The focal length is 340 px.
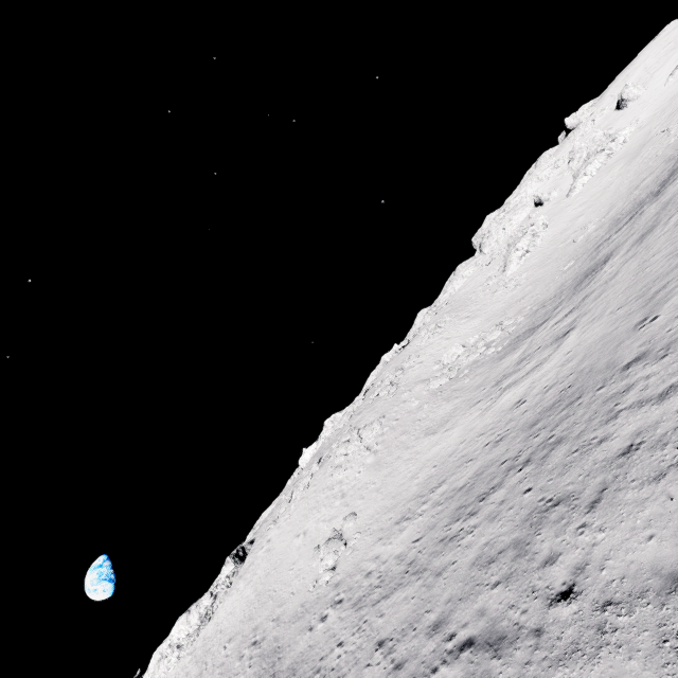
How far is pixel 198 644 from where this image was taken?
3077 cm

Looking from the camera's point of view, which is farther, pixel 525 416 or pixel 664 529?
pixel 525 416

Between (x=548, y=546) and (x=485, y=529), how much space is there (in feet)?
10.9

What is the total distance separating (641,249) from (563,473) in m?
17.4

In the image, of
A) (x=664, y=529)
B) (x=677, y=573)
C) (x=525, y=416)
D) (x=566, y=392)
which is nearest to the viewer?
(x=677, y=573)

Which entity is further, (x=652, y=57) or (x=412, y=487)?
(x=652, y=57)

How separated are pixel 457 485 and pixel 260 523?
3826 centimetres

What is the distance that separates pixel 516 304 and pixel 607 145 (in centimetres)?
3209

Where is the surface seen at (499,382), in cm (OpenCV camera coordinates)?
(1104, 302, 2331)

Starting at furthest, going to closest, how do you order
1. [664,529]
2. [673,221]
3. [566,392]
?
1. [673,221]
2. [566,392]
3. [664,529]

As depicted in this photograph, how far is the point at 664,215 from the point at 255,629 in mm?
38060

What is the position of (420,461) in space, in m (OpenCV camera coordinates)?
(5.67, 8.57, 23.73)

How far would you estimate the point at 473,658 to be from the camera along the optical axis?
320 inches

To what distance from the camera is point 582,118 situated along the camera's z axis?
200 ft

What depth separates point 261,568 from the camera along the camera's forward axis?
31750 mm

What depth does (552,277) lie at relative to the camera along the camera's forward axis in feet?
113

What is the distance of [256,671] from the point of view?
18.8 meters

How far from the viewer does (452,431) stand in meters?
23.1

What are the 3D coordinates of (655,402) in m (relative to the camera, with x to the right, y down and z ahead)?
(9.04, 1.80, 9.69)

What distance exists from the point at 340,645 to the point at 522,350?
20754 millimetres

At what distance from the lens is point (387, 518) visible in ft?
68.9

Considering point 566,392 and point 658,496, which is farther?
point 566,392

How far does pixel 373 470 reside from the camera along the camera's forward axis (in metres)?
28.2
